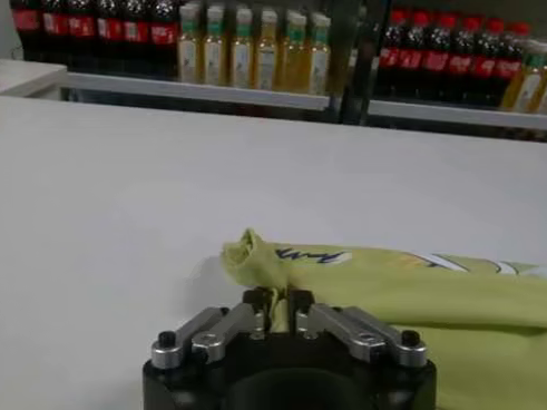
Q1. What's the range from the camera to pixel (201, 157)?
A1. About 42.0cm

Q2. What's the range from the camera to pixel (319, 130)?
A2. About 55.2cm

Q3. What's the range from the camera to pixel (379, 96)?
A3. About 108.1cm

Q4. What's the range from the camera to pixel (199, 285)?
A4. About 24.2cm

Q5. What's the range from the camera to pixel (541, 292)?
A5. About 25.7cm

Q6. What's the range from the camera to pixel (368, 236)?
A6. About 32.0cm

